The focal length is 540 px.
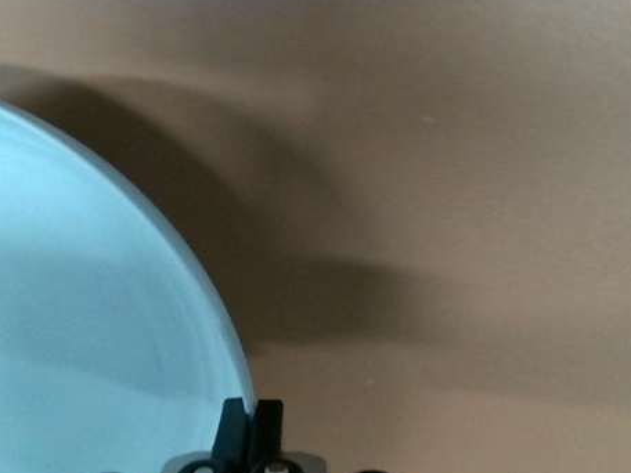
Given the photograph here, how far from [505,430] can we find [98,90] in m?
0.198

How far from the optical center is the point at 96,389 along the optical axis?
0.195 meters

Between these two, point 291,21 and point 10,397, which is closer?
point 291,21

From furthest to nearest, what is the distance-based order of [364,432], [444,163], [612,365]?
[364,432], [612,365], [444,163]

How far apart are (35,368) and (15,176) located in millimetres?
76

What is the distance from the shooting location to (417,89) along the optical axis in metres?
0.163

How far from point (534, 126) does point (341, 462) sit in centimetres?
16.1

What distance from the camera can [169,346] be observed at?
0.586 ft

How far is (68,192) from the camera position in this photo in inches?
6.46

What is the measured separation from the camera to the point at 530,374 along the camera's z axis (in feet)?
0.658

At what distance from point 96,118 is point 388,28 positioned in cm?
10.4

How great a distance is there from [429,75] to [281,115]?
48 mm

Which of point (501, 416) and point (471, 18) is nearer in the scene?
point (471, 18)

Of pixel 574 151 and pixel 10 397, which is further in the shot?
pixel 10 397

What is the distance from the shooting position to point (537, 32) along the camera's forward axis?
0.151 meters

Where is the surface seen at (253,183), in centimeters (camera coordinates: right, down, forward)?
(-2.1, -1.8, 18.5)

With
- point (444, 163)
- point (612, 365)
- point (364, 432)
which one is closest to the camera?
point (444, 163)

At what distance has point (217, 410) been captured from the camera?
6.98 inches

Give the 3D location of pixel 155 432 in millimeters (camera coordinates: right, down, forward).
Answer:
(-58, 71, 191)

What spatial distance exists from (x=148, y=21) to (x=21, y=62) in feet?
0.168

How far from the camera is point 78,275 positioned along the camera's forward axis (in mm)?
178

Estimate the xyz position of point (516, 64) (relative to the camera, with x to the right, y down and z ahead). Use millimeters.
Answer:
(58, -50, 155)

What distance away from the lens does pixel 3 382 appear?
0.655 feet
